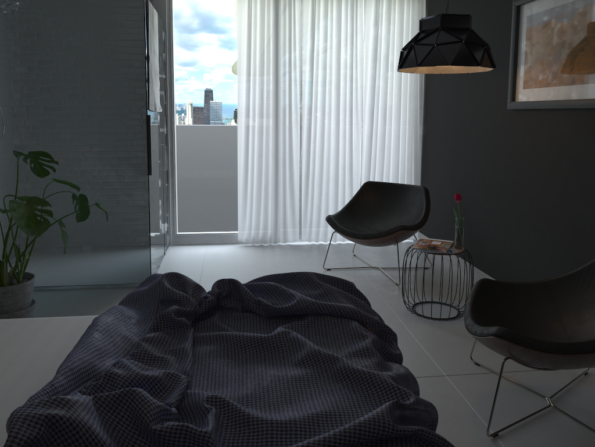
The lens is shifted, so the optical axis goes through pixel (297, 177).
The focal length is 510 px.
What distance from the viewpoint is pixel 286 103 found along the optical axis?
496cm

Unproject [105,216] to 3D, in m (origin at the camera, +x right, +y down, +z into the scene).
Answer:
(-1.40, 0.29, 3.74)

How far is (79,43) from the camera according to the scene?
3.57m

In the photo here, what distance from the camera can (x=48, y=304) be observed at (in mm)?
3453

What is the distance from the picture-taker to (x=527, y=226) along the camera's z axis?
11.0ft

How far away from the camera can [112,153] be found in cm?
369

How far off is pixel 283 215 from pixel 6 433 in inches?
148

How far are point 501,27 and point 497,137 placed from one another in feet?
2.55

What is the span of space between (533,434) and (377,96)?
348 cm

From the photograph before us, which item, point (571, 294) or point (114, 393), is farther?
point (571, 294)

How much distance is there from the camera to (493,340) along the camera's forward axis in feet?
6.69

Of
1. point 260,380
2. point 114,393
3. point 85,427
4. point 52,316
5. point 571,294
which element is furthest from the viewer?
point 52,316

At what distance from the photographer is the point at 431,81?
4.92 m

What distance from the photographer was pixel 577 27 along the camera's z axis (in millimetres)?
2839

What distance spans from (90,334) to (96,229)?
7.69 feet

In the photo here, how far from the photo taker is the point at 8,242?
3677 millimetres

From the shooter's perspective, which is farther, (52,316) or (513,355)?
(52,316)

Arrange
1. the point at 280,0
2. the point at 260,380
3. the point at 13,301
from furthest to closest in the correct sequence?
1. the point at 280,0
2. the point at 13,301
3. the point at 260,380

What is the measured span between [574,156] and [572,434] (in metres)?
1.47

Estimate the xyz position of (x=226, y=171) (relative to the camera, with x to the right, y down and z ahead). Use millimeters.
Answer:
(-703, -56, 5068)

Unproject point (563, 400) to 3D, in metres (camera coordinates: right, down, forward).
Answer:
(1.22, 1.02, 2.36)

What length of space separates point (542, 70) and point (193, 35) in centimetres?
310

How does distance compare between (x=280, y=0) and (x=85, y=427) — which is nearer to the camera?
(x=85, y=427)
